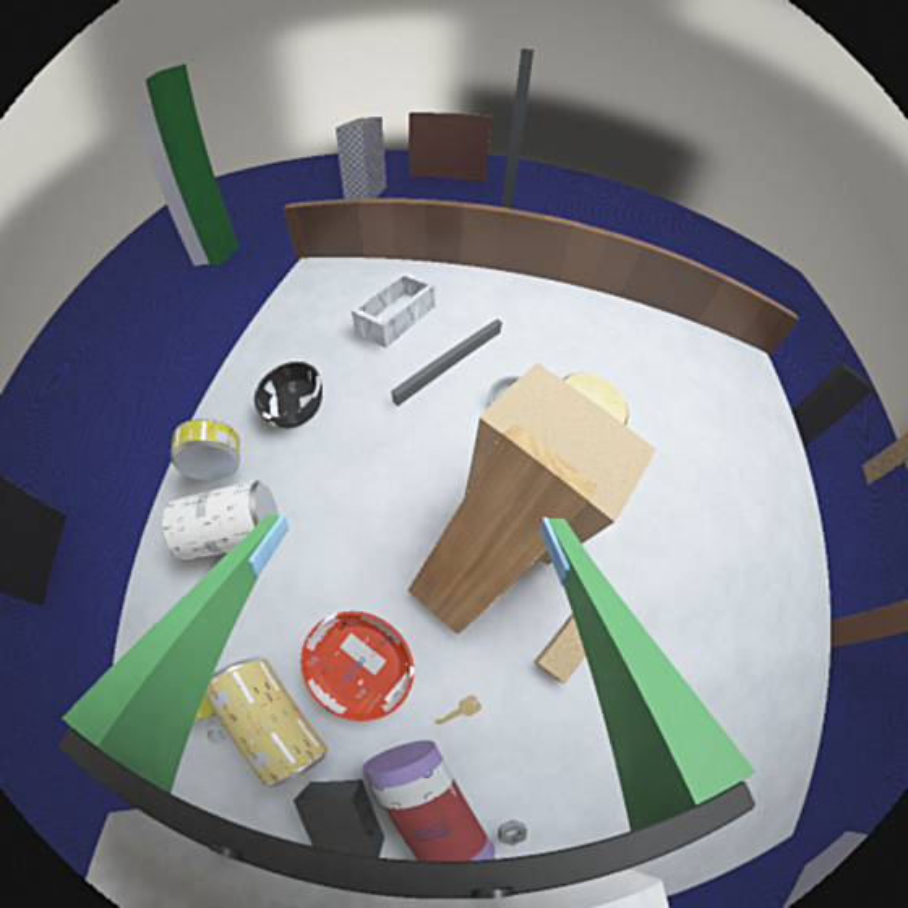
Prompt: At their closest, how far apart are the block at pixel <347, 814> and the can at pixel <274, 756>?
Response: 2 cm

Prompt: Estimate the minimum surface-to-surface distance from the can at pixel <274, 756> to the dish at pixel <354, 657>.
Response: 2 cm

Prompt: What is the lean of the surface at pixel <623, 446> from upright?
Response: 90°

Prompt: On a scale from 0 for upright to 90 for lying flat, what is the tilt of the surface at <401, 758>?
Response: 0°

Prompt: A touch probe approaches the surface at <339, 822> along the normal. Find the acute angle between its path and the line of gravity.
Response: 0°

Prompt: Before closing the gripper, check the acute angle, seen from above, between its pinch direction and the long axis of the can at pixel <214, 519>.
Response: 15°

